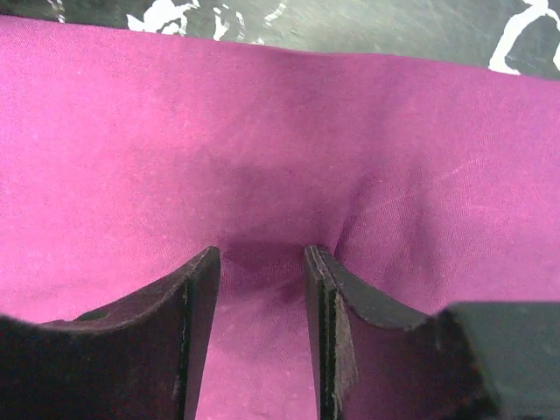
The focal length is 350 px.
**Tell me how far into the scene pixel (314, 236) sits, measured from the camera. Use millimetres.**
The estimated depth of pixel (314, 236) from the camera is 149 mm.

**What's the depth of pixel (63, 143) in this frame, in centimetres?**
Looking through the camera, pixel (63, 143) is about 14.9 cm away.

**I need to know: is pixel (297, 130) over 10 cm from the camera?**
Yes

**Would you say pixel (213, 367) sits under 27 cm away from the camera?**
Yes

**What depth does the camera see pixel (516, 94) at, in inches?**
Pixel (516, 94) has a depth from the camera of 4.9 in.

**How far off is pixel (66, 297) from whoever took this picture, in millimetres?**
In this image, the depth of pixel (66, 297) is roughly 171 mm.

